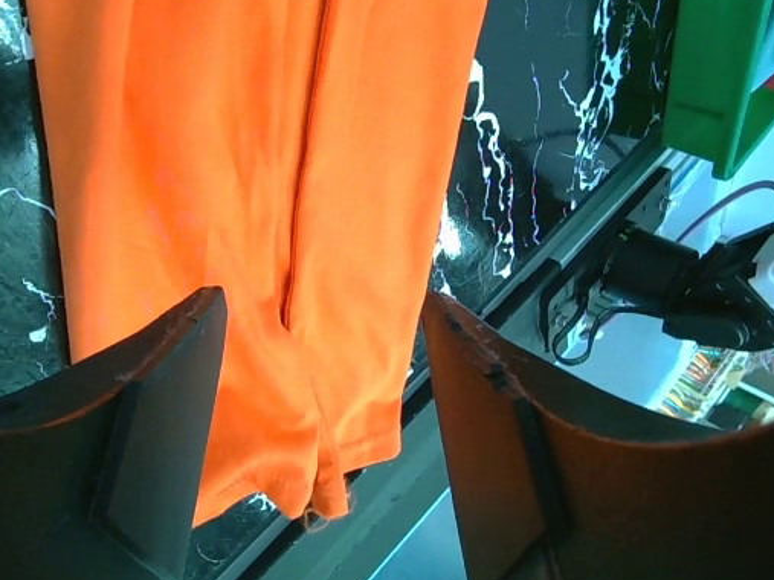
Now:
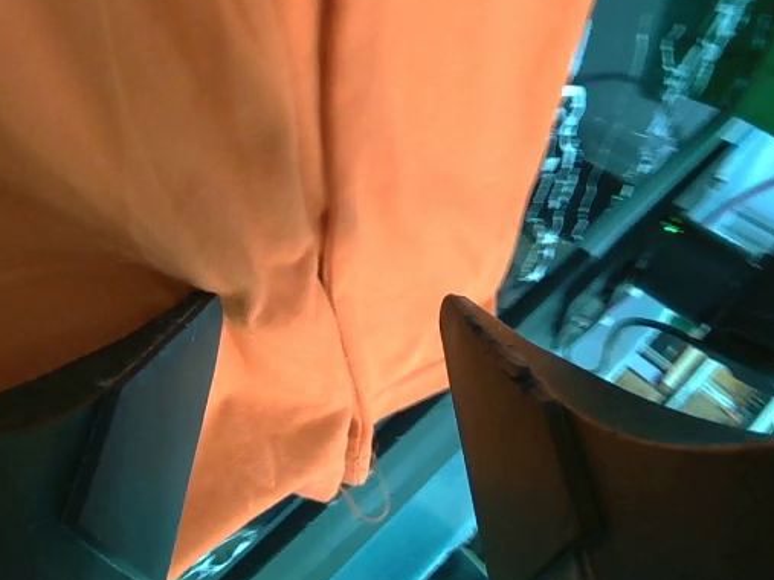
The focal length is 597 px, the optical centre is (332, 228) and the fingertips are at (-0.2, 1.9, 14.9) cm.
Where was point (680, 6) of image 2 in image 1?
[562, 58]
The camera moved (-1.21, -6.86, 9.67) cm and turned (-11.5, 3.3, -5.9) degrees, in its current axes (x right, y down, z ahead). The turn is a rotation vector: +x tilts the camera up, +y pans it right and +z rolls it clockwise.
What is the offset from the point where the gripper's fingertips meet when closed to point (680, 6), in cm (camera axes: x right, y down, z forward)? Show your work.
Same point in image 1: (562, 58)
Lens distortion: small
With the camera's turn undone = (562, 58) rotated by (11.5, -3.3, 5.9) degrees = (563, -50)
Shift in x = 563 - 680 = -117 px
Pixels from centre = 563 - 332 = 231 px
Depth = (focal length × move right - pixels from centre × move ahead) / shift = (597 × (-1.21) - 231 × 9.67) / (-117) = (-722.37 - 2233.77) / (-117) = -2956.14 / (-117) = 25.3 cm
Right of the camera ≈ 15.0 cm
Down from the camera ≈ -9.5 cm
Offset = (right, down, depth) - fingertips = (15.0, -9.5, 25.3) - (-0.2, 1.9, 14.9) = (15.2, -11.4, 10.4) cm
Between the fingers? no
